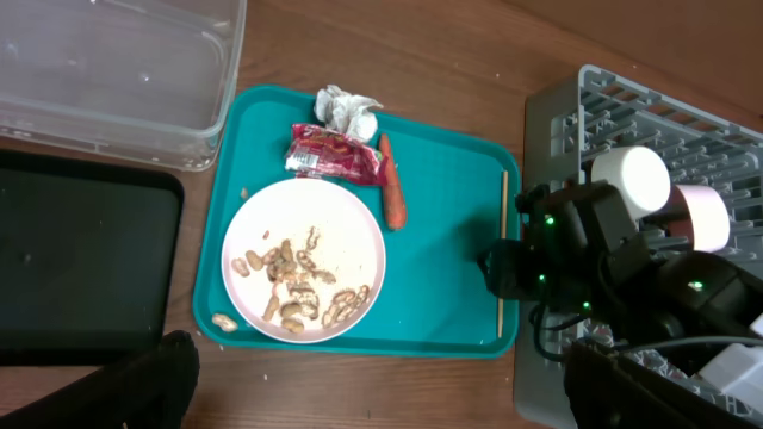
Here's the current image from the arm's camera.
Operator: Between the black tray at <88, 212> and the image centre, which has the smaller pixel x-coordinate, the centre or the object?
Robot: the object
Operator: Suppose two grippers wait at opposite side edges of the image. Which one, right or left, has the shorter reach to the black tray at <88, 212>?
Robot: left
